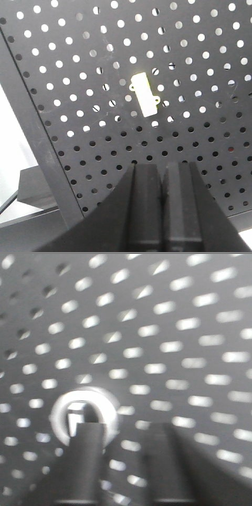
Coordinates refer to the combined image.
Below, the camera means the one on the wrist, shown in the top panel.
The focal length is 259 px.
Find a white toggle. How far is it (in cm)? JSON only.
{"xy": [145, 94], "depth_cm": 22.0}
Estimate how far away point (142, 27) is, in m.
0.22
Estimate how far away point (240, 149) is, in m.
0.25
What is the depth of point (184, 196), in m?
0.09
